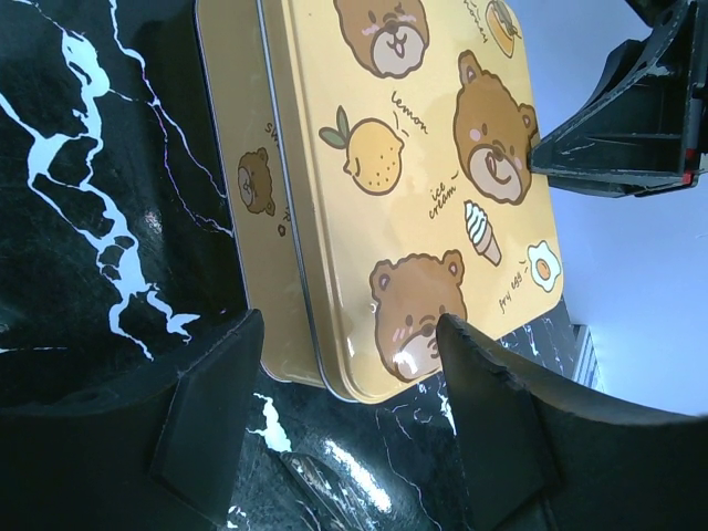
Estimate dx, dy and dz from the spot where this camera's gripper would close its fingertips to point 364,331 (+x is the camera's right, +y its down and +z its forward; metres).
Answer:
(0.005, 0.003, 0.006)

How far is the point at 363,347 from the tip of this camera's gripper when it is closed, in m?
0.011

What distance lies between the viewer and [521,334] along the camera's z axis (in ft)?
1.420

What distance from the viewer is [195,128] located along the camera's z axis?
17.4 cm

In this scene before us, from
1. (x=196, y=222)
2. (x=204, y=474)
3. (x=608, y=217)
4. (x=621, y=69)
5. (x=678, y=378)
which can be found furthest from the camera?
(x=678, y=378)

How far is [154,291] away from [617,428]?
0.497ft

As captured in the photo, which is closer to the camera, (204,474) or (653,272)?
(204,474)

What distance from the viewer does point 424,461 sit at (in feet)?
0.955

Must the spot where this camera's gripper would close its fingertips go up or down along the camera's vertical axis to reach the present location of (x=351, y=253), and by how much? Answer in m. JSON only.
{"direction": "up", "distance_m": 0.025}

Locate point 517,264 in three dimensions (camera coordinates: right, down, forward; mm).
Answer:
(87, -3, 232)

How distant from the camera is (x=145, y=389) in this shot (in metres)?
0.078

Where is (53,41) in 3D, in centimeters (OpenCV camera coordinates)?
(-9.7, -7.4, 13.8)

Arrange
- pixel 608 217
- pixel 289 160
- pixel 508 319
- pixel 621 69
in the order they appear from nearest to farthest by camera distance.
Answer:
pixel 289 160, pixel 508 319, pixel 621 69, pixel 608 217

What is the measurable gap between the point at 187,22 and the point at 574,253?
534 millimetres

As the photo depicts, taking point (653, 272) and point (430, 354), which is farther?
point (653, 272)

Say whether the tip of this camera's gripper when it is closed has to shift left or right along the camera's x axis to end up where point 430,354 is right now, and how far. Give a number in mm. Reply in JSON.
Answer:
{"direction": "right", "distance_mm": 33}

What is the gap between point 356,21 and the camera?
0.162 m

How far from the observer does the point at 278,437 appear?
200 millimetres

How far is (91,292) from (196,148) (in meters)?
0.069

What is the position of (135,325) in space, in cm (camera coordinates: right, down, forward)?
(-7.9, 2.0, 15.4)

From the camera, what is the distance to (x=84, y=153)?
143mm

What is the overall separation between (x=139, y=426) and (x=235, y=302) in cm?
12.4

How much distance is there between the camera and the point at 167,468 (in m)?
0.073

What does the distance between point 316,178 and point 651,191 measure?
0.240 metres

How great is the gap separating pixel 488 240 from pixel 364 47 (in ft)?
0.349

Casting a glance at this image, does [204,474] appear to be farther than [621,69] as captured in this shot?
No

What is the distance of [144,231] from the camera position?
157 millimetres
